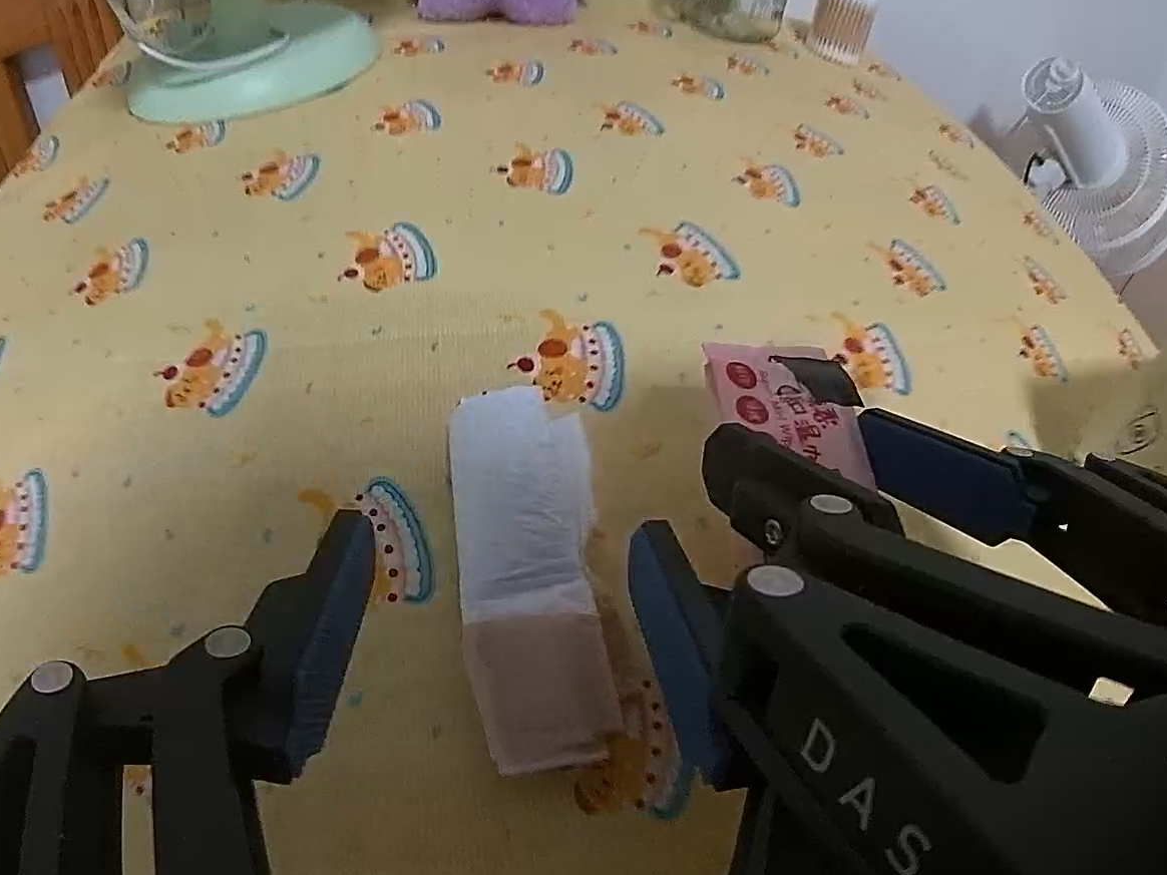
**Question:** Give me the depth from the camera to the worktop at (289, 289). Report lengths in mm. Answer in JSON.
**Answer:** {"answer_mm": 214}

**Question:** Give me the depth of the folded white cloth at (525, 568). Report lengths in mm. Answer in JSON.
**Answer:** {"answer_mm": 139}

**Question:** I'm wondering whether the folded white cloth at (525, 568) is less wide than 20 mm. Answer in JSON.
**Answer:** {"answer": false}

